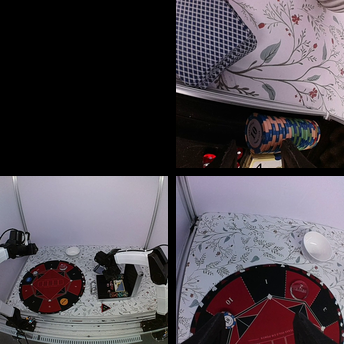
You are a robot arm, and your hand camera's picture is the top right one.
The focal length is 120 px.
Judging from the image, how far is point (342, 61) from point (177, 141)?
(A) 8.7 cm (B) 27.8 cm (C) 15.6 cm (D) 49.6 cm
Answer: B
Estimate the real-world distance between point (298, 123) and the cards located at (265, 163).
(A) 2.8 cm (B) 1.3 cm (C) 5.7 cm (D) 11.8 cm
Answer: C
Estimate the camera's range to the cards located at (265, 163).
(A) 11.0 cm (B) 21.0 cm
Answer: A
